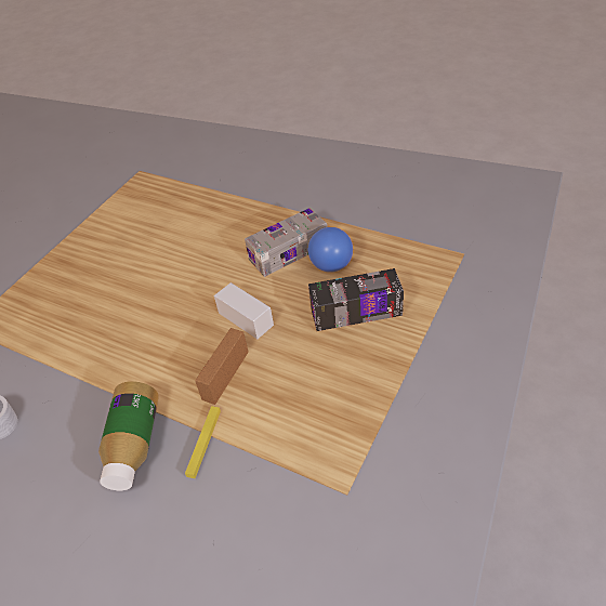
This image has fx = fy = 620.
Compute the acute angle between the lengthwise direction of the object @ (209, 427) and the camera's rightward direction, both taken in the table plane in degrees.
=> Around 77 deg
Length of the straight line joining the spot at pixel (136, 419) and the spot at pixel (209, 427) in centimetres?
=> Around 7.4cm
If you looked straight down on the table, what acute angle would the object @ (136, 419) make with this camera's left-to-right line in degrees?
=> Around 90 deg
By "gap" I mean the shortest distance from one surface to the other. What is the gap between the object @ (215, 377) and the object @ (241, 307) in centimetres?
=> Around 2.0cm
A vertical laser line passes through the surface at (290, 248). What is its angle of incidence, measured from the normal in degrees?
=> Around 89 deg
